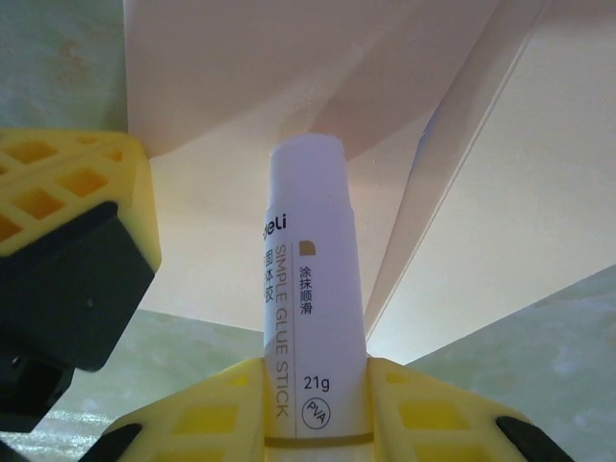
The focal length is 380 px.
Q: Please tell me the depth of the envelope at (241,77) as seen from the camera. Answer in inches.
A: 4.3 in
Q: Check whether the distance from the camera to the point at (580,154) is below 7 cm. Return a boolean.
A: false
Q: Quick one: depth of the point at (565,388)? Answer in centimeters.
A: 20.8 cm
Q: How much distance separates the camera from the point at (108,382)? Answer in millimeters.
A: 209 mm
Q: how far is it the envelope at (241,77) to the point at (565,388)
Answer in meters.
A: 0.233 m
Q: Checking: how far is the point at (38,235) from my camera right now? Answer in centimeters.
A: 8.2 cm
